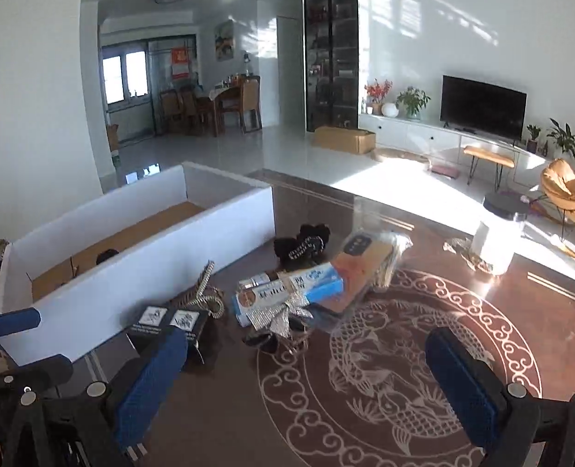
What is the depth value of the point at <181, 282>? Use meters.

0.381 m

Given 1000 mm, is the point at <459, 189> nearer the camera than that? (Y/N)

N

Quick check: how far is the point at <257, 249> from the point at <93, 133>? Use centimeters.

338.6 cm

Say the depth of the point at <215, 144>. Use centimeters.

380.2 cm

